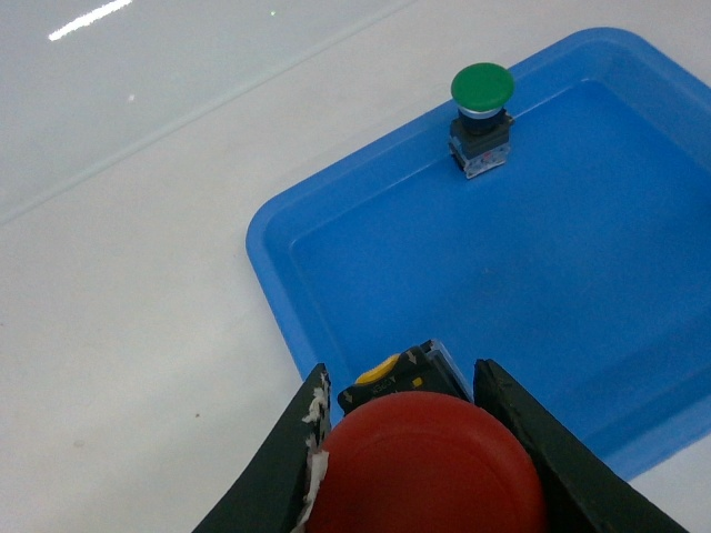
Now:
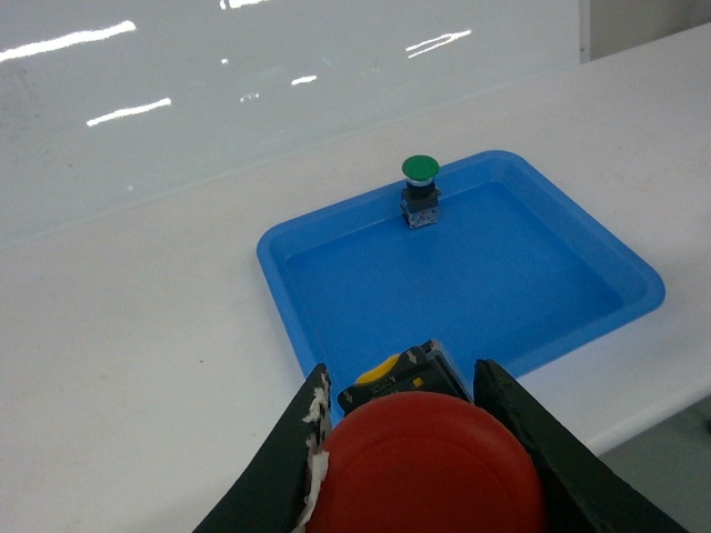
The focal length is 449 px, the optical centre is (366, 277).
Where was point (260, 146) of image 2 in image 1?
[235, 61]
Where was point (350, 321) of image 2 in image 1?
[393, 342]
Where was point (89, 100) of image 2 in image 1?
out of view
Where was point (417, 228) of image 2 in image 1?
[476, 176]
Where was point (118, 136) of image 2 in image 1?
[28, 79]
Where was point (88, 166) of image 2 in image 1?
[3, 129]
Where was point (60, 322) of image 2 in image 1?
[16, 361]
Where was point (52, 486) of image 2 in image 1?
out of view
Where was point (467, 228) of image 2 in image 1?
[553, 168]
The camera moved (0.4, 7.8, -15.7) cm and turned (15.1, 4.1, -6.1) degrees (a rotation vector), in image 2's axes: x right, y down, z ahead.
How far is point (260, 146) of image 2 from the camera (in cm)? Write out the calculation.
Same point in image 1: (235, 61)
Lens distortion: small
Corrected for the turn = (235, 61) rotated by (-15.1, -4.1, 6.1) degrees = (229, 177)
Shift in x = 229 - 260 = -31 px
Pixels from centre = 229 - 366 = -137 px
Depth = (focal length × move right - pixels from centre × move ahead) / shift = (449 × 0.4 - (-137) × (-15.7)) / (-31) = (179.6 - 2150.9) / (-31) = -1971.3 / (-31) = 63.6 cm
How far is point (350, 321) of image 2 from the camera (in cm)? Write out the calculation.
Same point in image 1: (393, 342)
Lens distortion: small
Corrected for the turn = (393, 342) rotated by (-15.1, -4.1, 6.1) degrees = (347, 471)
Shift in y = 471 - 321 = 150 px
Pixels from centre = 471 - 277 = 194 px
Depth = (focal length × move down - pixels from centre × move ahead) / shift = (449 × 7.8 - 194 × (-15.7)) / 150 = (3502.2 - (-3045.8)) / 150 = 6548 / 150 = 43.7 cm
